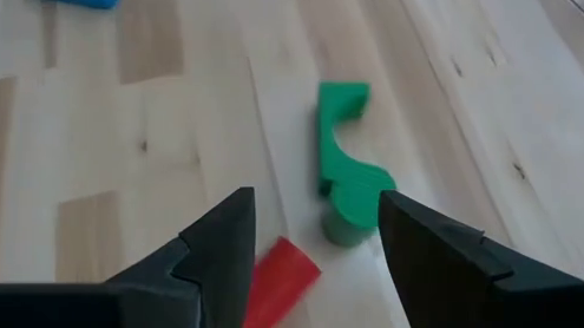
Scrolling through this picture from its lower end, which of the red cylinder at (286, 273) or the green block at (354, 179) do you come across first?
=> The red cylinder.
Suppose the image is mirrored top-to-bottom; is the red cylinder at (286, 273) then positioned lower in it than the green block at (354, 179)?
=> No.
